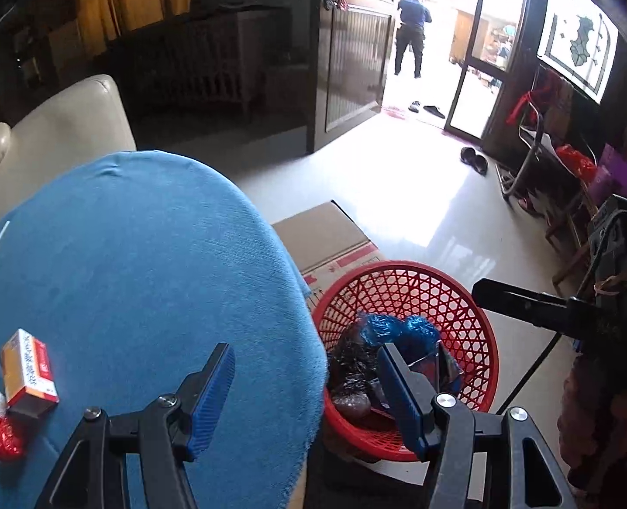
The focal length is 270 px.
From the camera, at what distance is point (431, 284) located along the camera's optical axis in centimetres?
33.7

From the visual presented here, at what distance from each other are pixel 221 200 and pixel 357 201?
98.5 centimetres

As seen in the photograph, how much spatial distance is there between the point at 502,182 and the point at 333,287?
1794 mm

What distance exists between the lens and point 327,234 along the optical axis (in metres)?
0.525

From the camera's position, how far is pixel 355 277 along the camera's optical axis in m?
0.317

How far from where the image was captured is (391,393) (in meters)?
0.090

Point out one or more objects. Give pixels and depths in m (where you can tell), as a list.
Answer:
- red wrapper (3,438)
- red mesh basket (470,329)
- orange-and-white box (29,373)
- person (411,28)
- blue cloth (130,263): 0.255 m
- cream sofa (43,137)

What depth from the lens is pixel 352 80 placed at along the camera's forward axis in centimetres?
136.7

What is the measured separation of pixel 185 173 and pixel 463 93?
2305mm

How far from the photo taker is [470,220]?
1.225 m

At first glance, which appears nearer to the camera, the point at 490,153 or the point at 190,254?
the point at 190,254

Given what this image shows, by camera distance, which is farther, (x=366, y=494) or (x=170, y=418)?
(x=366, y=494)

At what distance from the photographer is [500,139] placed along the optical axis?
156.9 cm

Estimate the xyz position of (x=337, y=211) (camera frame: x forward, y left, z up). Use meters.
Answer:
(0.561, -0.051, 0.090)

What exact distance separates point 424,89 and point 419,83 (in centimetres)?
10.8

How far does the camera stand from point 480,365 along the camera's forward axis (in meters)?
0.273

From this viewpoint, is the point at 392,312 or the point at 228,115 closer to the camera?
the point at 392,312

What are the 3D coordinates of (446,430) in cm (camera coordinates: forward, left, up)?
(5.7, -3.9, -4.9)
